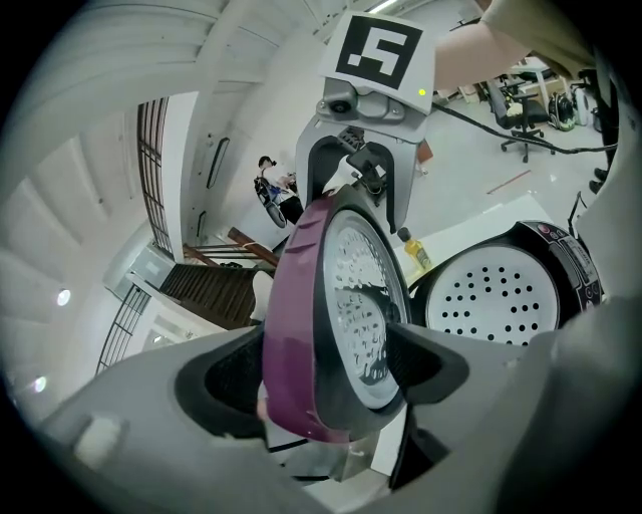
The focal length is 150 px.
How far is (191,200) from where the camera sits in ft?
8.340

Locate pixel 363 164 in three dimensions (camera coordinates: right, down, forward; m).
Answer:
(0.530, -1.144, 1.744)

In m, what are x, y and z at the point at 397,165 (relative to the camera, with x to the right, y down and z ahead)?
(0.065, -0.076, 0.112)

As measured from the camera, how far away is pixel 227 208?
3254mm

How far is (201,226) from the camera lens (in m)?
3.370

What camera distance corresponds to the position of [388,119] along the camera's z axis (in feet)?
0.313

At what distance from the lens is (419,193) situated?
1.723 metres

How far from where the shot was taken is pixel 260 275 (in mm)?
1003

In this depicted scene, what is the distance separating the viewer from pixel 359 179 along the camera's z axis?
6.999 feet

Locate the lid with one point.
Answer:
[345,300]

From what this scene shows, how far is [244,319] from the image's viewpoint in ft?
7.906

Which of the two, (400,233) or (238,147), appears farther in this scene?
(238,147)

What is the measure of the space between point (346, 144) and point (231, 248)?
3.258 m

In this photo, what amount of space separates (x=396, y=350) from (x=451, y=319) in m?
0.245

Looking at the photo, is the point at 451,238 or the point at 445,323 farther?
the point at 451,238

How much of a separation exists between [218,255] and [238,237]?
131.7cm

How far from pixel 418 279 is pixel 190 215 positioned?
429.7 centimetres

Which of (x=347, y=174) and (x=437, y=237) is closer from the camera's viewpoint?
(x=437, y=237)
